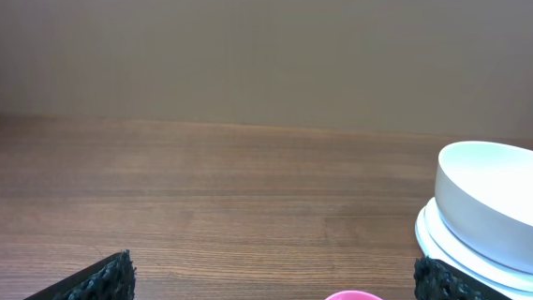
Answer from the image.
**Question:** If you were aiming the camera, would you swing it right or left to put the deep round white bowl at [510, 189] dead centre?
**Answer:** right

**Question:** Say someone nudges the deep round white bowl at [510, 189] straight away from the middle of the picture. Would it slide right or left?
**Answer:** right

